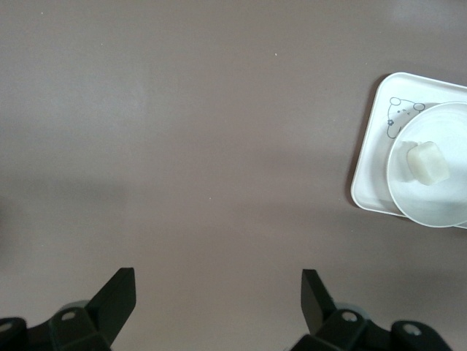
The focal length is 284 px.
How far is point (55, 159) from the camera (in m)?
0.439
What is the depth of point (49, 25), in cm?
40.6
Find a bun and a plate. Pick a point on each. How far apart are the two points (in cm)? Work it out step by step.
Bun: pixel (425, 163), depth ≈ 44.3 cm
Plate: pixel (438, 201), depth ≈ 47.7 cm
Difference in the image plane ≈ 7.7 cm
Depth difference = 47.7 − 44.3 = 3.4 cm
Distance = √(difference in the image plane² + depth difference²) = √(7.7² + 3.4²) = 8.4 cm
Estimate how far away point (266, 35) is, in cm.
42.3
